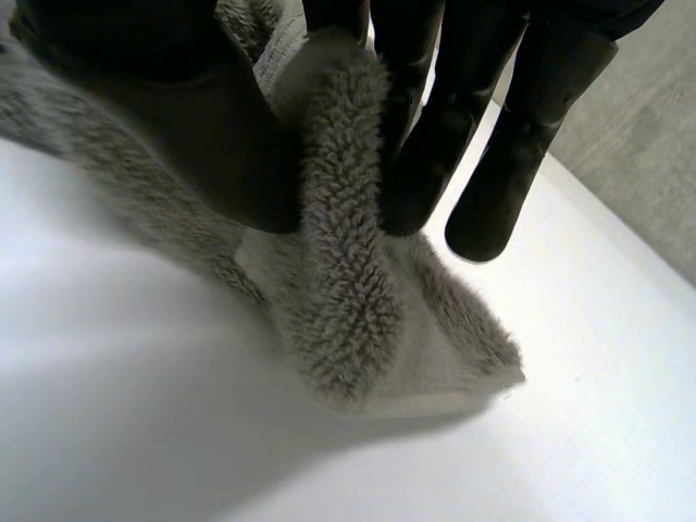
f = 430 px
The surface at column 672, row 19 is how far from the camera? The depth is 54.1 centimetres.
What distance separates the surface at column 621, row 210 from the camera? About 59.4 centimetres from the camera.
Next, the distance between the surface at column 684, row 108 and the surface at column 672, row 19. My estimate is 11.5 centimetres.
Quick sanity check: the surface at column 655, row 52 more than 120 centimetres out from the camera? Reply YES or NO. NO
